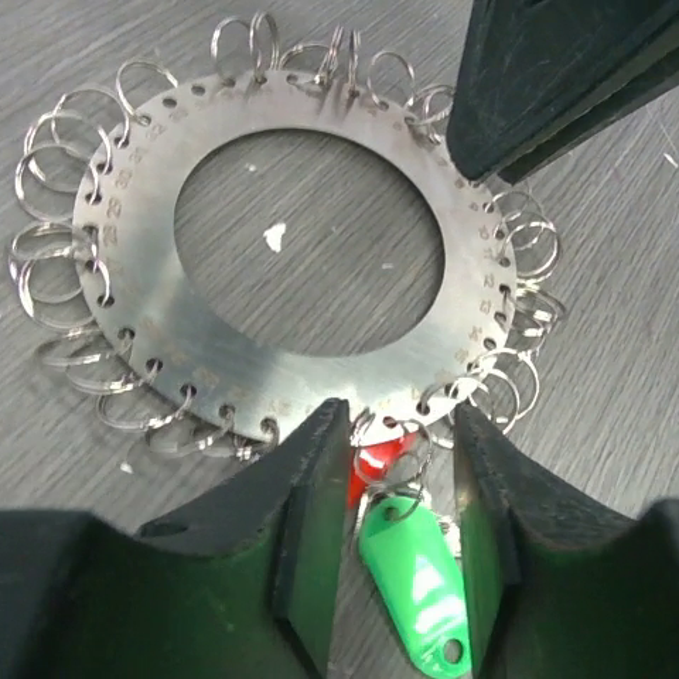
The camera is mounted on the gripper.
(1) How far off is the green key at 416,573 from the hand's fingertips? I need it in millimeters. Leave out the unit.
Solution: 44
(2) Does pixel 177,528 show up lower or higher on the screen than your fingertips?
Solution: lower
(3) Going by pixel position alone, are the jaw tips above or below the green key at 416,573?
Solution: above
